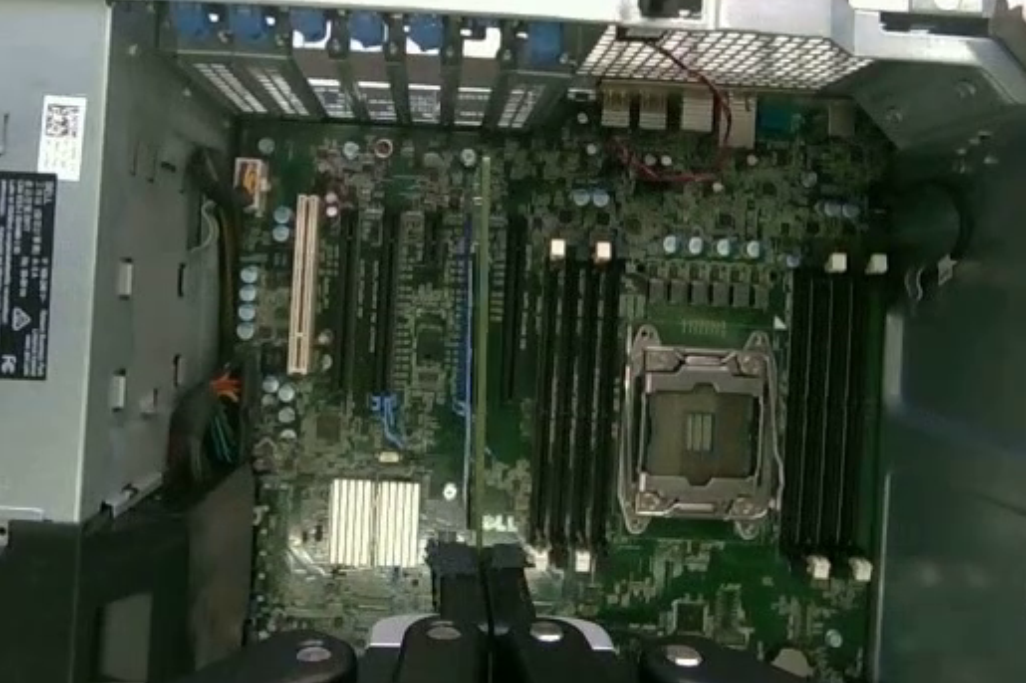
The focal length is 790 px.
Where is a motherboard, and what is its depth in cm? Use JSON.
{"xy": [552, 339], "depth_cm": 38.9}
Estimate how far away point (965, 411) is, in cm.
33.2
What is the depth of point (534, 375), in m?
0.389
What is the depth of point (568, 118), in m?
0.392
